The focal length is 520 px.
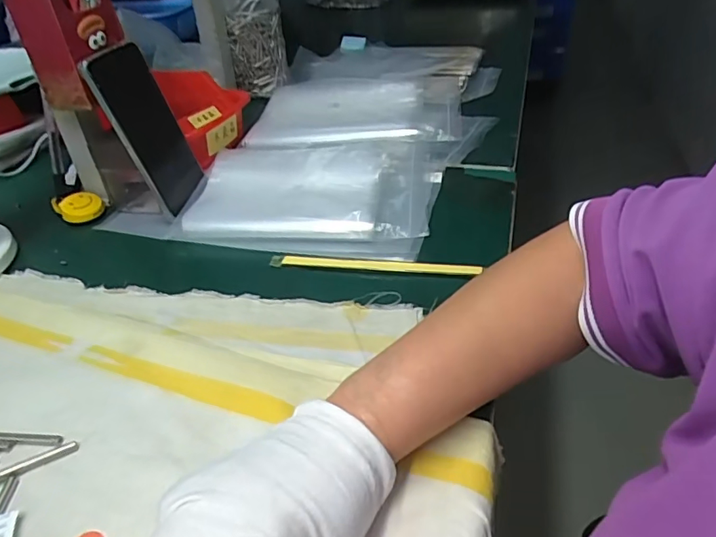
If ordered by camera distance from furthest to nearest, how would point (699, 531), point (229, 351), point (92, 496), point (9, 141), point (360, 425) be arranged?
point (9, 141) → point (229, 351) → point (92, 496) → point (360, 425) → point (699, 531)

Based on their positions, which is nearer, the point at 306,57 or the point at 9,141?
the point at 9,141

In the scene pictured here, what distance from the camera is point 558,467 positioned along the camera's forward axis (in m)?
0.720

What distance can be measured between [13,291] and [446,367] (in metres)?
0.389

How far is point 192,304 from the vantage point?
42.4 cm

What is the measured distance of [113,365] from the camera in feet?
1.238

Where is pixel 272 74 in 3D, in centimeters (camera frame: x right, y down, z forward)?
(-13.2, -30.0, 79.9)

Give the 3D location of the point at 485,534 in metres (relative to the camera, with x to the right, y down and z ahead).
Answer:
(0.067, 0.140, 0.273)

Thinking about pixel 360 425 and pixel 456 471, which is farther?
pixel 456 471

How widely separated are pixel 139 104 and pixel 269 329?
282 millimetres

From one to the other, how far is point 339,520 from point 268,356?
16.0 centimetres

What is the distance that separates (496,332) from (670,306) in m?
0.089

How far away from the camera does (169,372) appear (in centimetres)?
36.8

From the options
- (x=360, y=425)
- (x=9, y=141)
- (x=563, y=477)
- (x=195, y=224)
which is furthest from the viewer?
(x=563, y=477)

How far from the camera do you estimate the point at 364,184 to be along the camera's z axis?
0.521 meters

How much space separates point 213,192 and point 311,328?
0.698ft

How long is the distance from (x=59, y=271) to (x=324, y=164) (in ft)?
0.907

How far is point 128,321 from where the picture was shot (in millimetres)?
410

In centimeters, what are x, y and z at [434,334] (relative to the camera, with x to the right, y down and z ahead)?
(4.5, 3.8, 30.2)

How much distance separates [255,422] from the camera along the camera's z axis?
0.329m

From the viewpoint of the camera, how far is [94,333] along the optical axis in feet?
1.318

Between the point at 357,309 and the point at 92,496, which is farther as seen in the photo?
the point at 357,309

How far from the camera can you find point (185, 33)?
1.174m
